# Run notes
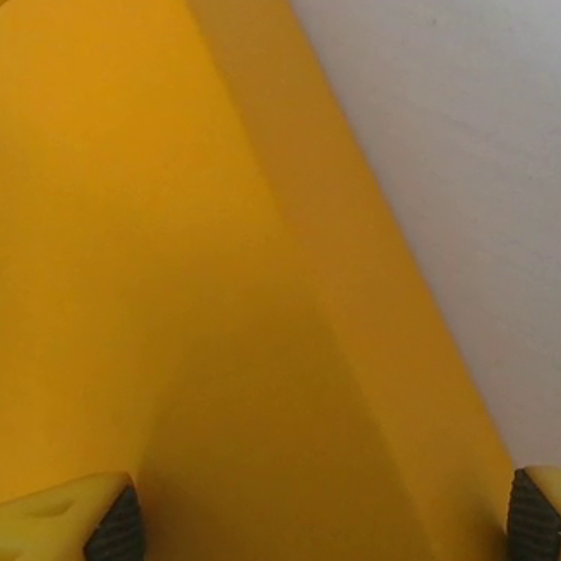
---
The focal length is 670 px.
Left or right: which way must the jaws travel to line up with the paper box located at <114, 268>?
left

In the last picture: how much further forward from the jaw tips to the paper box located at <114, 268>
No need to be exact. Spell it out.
eleven millimetres

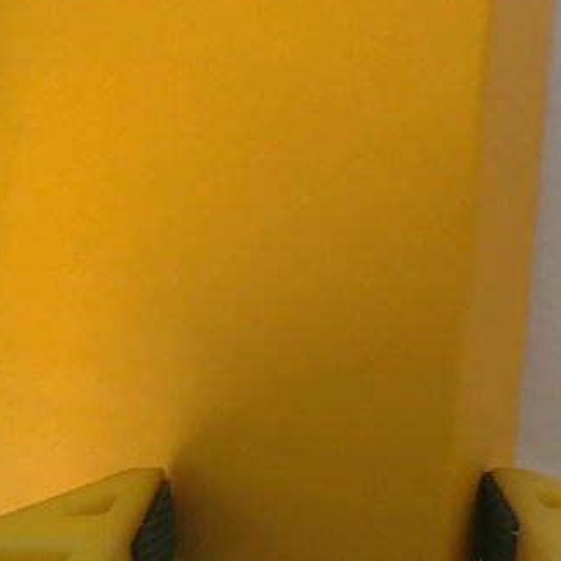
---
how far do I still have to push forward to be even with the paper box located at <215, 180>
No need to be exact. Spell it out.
eight millimetres

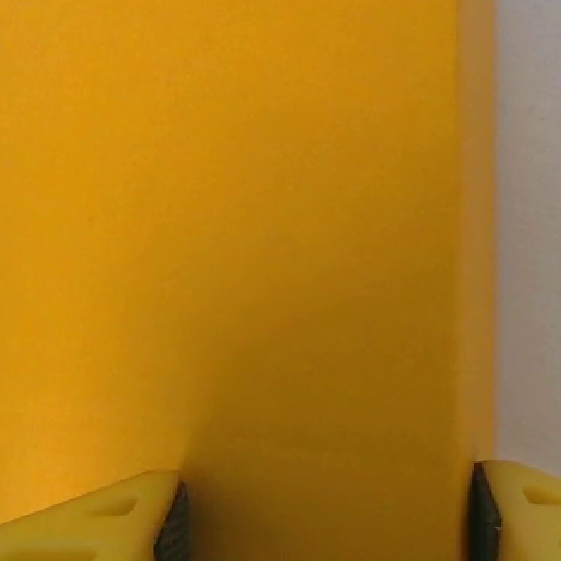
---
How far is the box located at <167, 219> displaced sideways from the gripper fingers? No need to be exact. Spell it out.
left by twenty-one millimetres

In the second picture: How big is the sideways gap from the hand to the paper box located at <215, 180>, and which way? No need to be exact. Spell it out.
left by fourteen millimetres

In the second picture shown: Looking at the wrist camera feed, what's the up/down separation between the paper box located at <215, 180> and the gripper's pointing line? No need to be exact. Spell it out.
up by forty-five millimetres

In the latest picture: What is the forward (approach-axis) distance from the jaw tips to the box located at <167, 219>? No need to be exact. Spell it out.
eleven millimetres

